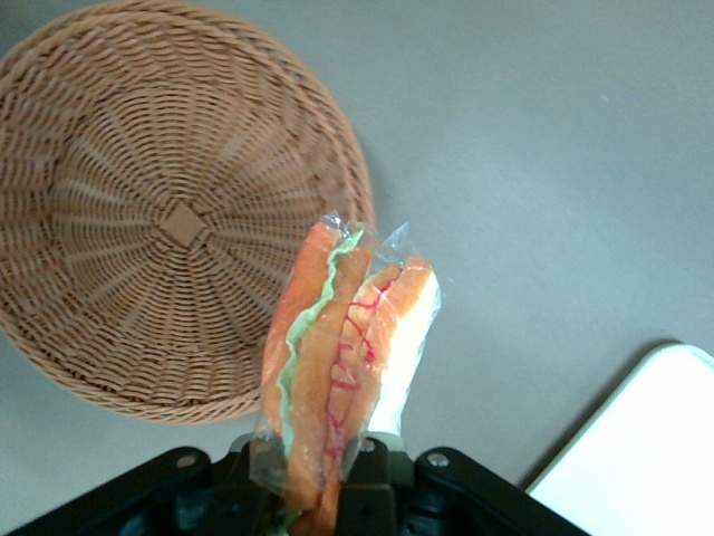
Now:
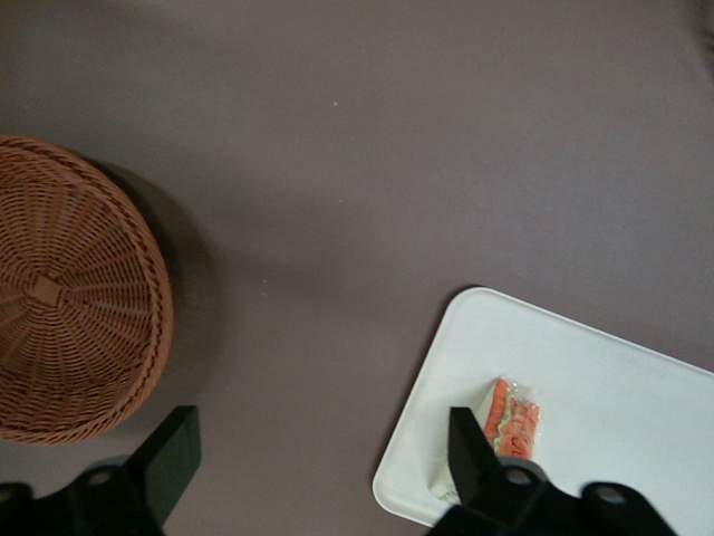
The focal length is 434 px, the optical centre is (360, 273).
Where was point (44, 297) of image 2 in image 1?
[177, 233]
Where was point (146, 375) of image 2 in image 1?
hidden
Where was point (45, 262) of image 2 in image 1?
[194, 190]
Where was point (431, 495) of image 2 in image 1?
out of view
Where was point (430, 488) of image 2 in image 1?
out of view
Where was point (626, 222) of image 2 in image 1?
out of view
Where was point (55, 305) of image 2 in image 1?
[187, 246]
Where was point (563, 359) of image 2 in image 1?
out of view
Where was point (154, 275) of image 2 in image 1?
hidden
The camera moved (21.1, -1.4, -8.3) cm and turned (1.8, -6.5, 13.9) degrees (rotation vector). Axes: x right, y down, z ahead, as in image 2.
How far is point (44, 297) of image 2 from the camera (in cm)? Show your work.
In image 1: (177, 233)
Lens distortion: small
With the camera's turn undone = (177, 233) rotated by (-1.8, 6.5, -13.9) degrees = (230, 285)
Disparity in x = 230 − 44 = 186 px
Pixels from centre = 230 − 360 = -130 px
Depth = (focal length × move right − pixels from centre × move ahead) / disparity = (434 × 21.1 − (-130) × (-8.3)) / 186 = (9157.4 − 1079) / 186 = 8078.4 / 186 = 43.4 cm
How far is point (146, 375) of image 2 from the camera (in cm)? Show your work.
In image 1: hidden, so can't triangulate
Depth ≈ 39.8 cm
